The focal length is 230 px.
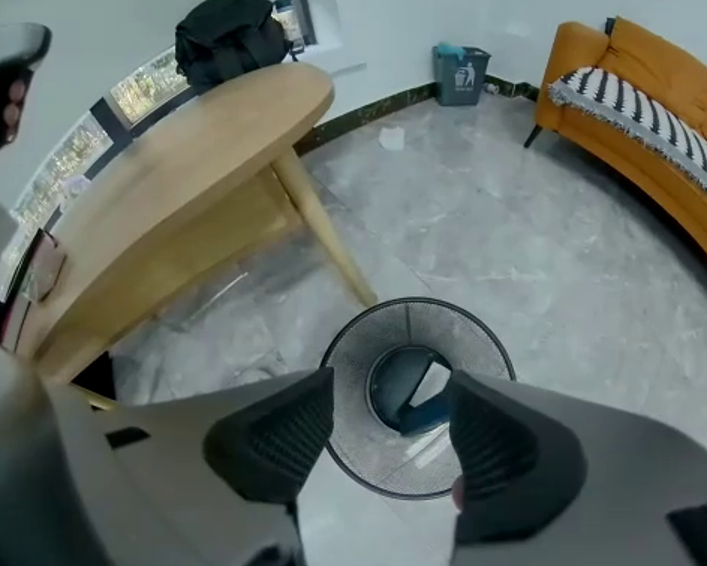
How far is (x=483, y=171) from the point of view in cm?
67.8

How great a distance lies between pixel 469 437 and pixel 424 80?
1.403 metres

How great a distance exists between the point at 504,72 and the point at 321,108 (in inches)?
60.13

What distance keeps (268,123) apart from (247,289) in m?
0.562

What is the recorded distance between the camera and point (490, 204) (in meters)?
0.610

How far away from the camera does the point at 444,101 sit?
89.8 cm

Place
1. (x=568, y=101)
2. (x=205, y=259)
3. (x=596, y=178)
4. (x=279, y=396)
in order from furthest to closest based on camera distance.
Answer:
(x=596, y=178) > (x=568, y=101) > (x=205, y=259) > (x=279, y=396)

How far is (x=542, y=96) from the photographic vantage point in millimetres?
449

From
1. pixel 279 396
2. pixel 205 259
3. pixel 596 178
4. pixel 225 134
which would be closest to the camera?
pixel 279 396

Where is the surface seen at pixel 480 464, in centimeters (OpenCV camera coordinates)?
(4.3, 6.9, 6.4)

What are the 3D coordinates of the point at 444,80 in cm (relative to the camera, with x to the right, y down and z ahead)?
(40.2, -99.1, 80.0)

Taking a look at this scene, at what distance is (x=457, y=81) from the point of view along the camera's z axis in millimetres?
785

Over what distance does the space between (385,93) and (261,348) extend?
115.8 centimetres

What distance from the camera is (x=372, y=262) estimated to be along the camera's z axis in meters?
0.617

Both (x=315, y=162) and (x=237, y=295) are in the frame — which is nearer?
(x=237, y=295)

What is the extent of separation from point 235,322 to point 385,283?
44.0cm

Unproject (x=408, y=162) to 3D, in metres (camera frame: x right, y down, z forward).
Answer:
(0.196, -0.457, 0.770)

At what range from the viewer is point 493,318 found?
47.4 centimetres

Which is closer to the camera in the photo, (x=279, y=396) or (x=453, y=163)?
(x=279, y=396)

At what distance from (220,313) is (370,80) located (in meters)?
1.081

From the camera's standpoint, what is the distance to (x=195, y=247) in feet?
0.859

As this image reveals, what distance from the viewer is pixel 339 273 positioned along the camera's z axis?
2.048 feet

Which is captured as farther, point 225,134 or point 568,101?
point 568,101
